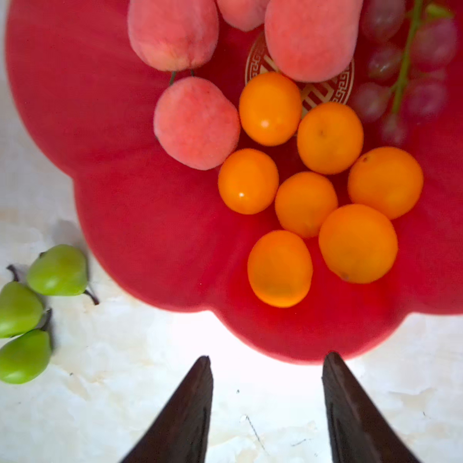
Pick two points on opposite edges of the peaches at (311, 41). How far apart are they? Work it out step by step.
True size ≈ 4.0 cm
Edge pixels: (266, 41), (356, 41)
Size in pixels = 356 - 266 = 90 px
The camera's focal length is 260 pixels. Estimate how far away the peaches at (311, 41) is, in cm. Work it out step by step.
Distance from the camera = focal length * true size / size in pixels = 260 * 4.0 / 90 = 11.6 cm
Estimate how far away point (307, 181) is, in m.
0.127
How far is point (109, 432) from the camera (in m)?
0.215
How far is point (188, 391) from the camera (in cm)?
7.5
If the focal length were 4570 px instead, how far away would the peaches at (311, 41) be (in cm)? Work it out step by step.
Distance from the camera = focal length * true size / size in pixels = 4570 * 4.0 / 90 = 203.1 cm
